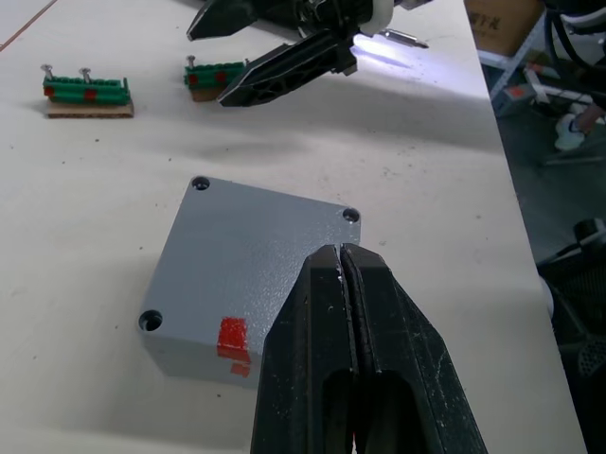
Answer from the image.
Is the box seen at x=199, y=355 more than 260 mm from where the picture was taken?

No

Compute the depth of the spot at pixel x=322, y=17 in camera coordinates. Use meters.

About 0.223 m

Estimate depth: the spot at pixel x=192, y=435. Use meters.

About 0.149 m

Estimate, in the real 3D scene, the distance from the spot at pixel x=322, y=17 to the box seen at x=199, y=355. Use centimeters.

About 20.0 cm

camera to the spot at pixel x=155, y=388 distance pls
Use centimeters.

About 15.7 cm

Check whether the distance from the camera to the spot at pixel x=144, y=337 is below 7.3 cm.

No

